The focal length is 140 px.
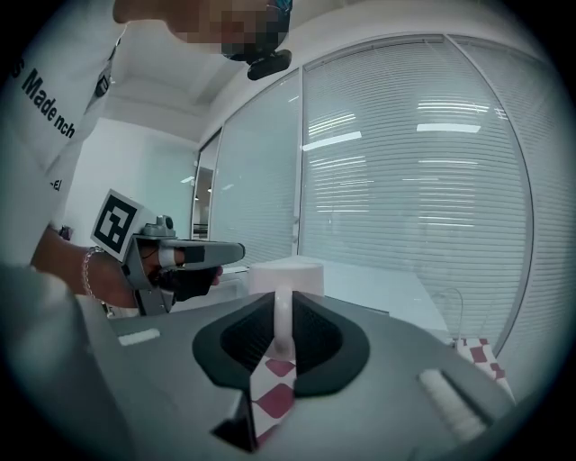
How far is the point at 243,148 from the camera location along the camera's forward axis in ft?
3.599

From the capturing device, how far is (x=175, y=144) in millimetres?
1798

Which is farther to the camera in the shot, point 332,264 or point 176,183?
point 176,183

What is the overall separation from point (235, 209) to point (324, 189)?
784 mm

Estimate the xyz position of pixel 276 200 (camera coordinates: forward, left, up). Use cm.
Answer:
(79.6, 6.6, 16.8)

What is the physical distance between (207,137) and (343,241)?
102.49 inches

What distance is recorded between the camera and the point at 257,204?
90.9 cm

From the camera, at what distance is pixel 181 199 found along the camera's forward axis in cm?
203.0

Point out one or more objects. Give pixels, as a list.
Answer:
- cup handle [283, 323]

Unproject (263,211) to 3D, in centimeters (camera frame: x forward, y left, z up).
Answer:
(86.8, 16.0, 11.3)

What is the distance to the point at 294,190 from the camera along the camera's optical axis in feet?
2.320

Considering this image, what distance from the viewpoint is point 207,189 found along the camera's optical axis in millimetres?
2353

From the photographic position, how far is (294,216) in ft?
2.276

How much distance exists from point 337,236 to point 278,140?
0.720 metres

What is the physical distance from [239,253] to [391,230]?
52.7cm

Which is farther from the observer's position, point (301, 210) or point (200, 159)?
point (200, 159)

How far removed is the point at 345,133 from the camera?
551 millimetres

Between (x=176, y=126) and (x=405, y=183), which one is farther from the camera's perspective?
(x=176, y=126)
